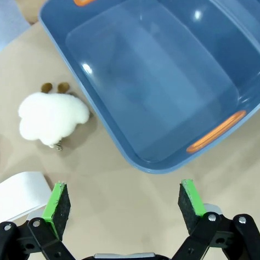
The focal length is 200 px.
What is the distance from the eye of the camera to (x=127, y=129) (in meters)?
0.274

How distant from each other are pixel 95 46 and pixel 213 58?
188 mm

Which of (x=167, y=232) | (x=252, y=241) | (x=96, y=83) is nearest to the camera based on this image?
(x=252, y=241)

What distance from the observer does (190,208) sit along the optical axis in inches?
4.38

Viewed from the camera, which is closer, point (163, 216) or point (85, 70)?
point (163, 216)

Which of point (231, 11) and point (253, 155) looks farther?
point (231, 11)

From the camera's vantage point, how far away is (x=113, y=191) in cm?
26.9

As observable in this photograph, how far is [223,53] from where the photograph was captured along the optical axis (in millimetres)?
251

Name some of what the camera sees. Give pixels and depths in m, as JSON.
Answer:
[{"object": "plush toy", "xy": [52, 117], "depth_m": 0.244}, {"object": "blue basket", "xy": [158, 91], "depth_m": 0.281}, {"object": "table", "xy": [130, 182], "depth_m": 0.270}, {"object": "digital clock", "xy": [7, 198], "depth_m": 0.207}]

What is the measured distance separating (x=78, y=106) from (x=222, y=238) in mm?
231

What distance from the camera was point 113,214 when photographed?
26.4 cm

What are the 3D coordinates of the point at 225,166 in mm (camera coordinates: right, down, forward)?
(140, 53, 264)

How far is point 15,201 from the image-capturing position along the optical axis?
0.206m

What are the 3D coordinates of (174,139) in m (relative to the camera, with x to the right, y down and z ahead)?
(0.061, 0.013, 0.268)

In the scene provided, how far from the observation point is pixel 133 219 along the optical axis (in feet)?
0.857

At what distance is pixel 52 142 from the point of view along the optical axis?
0.258 meters

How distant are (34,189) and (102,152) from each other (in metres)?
0.108

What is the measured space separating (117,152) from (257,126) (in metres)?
0.223
